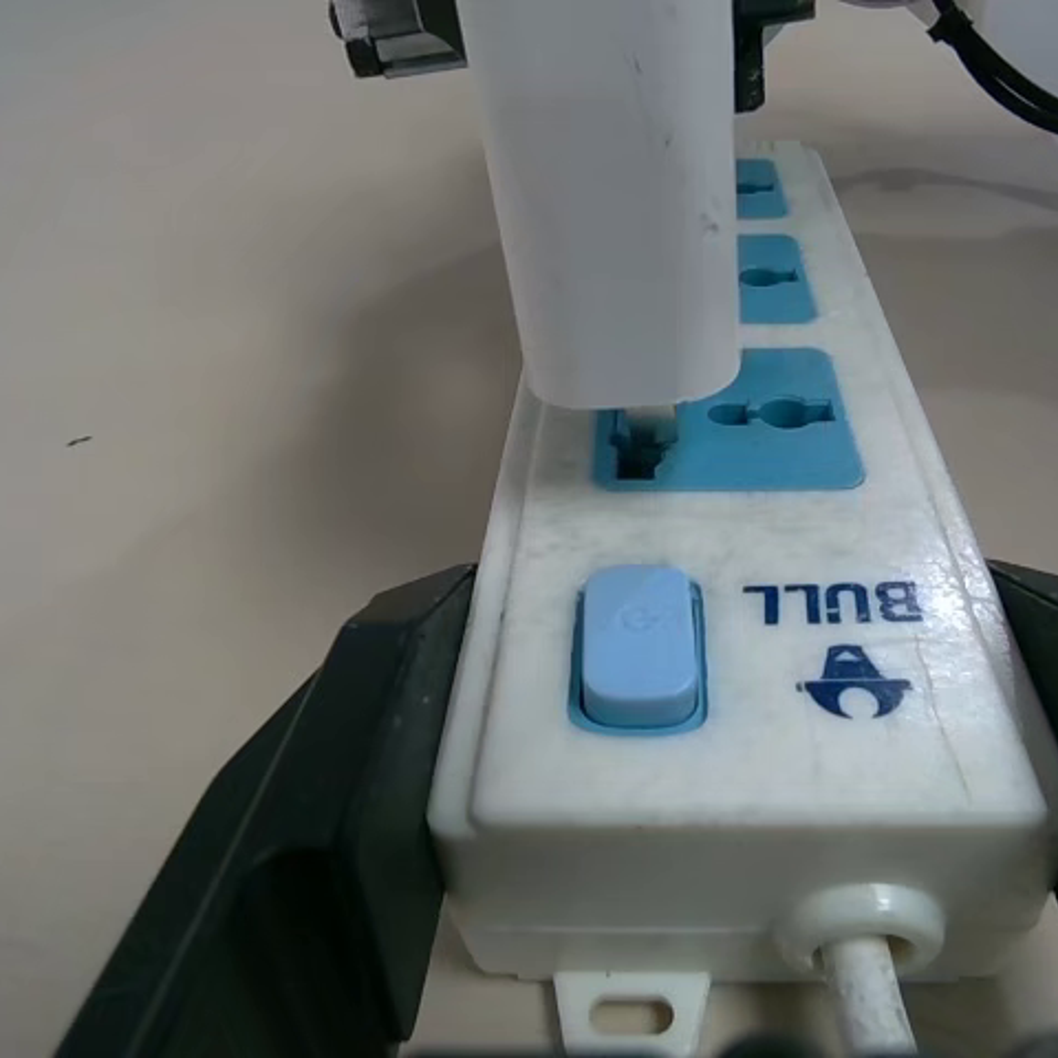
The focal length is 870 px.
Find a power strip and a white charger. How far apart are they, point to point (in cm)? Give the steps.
Power strip: at (774, 664), depth ≈ 8.4 cm
White charger: at (605, 201), depth ≈ 7.5 cm
Gap across the image ≈ 4.4 cm
Depth gap = 8.4 - 7.5 = 0.9 cm
Total distance = sqrt(gap across the image^2 + depth gap^2) = sqrt(4.4^2 + 0.9^2) = 4.5 cm
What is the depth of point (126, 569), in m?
0.136
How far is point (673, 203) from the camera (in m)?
0.075
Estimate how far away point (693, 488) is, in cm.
10.3
